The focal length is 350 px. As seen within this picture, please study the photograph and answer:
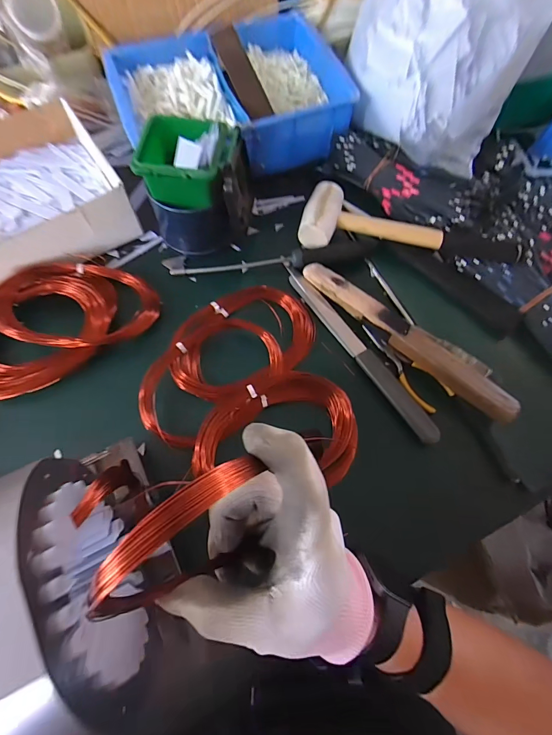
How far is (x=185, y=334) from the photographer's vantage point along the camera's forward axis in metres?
0.39

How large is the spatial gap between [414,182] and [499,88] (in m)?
0.12

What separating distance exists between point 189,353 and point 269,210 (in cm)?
24.0

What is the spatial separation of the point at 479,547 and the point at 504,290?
0.45 meters

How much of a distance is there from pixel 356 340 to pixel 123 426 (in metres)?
0.28

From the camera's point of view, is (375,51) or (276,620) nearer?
(276,620)

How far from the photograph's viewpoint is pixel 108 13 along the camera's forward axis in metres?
0.45

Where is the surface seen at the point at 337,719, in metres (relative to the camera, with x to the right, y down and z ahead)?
(0.065, 0.376, 0.372)

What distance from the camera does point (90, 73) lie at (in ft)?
1.67

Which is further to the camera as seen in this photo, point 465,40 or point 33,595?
point 465,40

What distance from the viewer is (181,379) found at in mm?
380

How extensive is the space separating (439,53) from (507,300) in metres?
0.28

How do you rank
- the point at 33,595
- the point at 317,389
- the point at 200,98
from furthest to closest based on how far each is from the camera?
the point at 200,98 → the point at 317,389 → the point at 33,595

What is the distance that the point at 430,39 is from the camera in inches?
14.90

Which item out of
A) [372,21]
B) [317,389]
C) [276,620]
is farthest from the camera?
[372,21]

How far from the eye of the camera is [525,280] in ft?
1.33

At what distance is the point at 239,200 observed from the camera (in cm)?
43.6

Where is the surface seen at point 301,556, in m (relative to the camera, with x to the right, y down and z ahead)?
(0.012, 0.093, 0.171)

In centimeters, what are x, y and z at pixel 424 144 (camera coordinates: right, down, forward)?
(18.8, -28.2, 44.0)

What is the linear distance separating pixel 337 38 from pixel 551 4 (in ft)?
0.93

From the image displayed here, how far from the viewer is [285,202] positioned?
1.616ft

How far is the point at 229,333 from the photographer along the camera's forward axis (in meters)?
0.41

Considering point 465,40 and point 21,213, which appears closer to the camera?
point 465,40
